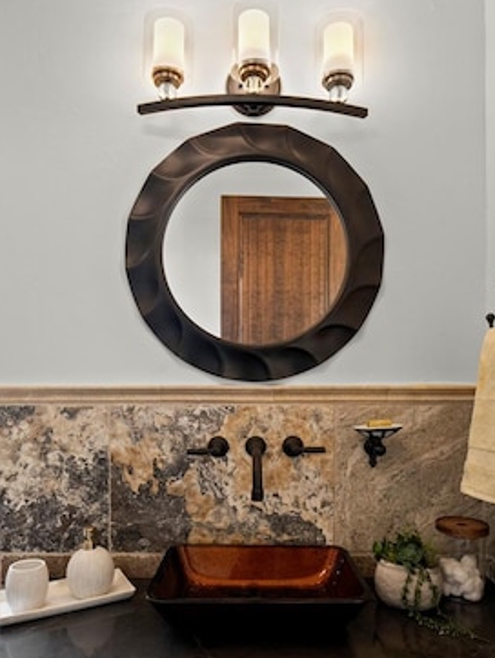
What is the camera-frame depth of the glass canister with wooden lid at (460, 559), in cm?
129.6
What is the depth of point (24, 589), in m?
1.206
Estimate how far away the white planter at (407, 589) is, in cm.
123.8
